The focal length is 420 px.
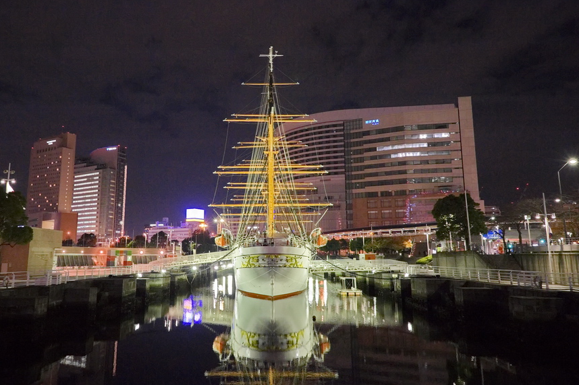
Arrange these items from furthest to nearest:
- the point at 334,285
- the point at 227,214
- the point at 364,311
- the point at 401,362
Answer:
1. the point at 334,285
2. the point at 227,214
3. the point at 364,311
4. the point at 401,362

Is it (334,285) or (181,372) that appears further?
(334,285)

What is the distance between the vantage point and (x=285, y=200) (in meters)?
54.5

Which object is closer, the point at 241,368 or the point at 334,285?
the point at 241,368

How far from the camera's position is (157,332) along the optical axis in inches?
1005

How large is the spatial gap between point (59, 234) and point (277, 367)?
1311 inches

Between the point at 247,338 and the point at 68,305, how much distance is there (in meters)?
12.2

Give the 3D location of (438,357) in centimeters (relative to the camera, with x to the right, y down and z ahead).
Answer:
(657, 729, 1903)

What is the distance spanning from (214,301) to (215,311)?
8.44 m

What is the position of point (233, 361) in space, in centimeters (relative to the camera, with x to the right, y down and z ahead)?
(-243, 735, 1833)

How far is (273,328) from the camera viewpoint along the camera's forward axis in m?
25.0

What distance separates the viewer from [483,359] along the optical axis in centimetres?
1837

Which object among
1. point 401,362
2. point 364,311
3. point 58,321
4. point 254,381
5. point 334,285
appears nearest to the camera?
point 254,381

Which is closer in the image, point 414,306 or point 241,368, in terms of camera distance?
point 241,368

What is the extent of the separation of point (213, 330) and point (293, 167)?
29.9 meters

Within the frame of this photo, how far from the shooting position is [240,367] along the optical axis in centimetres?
1727

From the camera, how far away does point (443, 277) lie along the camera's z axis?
118ft

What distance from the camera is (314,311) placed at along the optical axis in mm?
33053

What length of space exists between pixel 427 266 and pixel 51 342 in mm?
34849

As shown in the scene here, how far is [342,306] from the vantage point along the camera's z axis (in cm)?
3745

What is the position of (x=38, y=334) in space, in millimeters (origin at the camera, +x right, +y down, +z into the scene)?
(-13254, 7511, 21872)

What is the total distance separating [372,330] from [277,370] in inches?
420

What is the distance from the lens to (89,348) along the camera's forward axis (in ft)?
66.0
